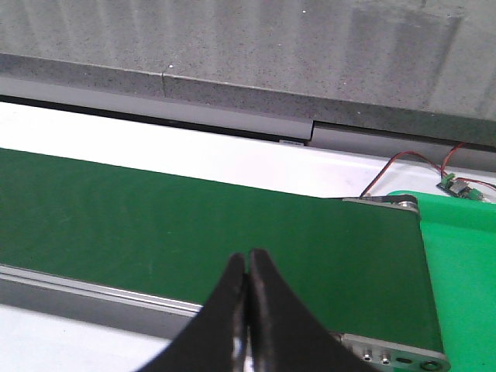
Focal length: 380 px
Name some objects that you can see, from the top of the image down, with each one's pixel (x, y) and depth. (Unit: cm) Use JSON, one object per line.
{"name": "green tray", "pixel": [459, 235], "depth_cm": 46.8}
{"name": "dark green board", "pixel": [361, 269], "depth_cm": 34.4}

